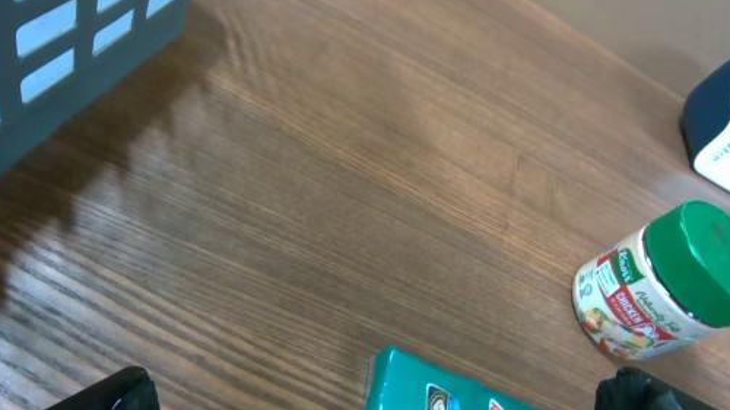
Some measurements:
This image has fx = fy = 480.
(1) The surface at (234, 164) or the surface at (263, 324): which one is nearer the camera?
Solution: surface at (263, 324)
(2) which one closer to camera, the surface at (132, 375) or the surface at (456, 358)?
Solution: surface at (132, 375)
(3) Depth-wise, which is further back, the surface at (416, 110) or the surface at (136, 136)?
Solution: surface at (416, 110)
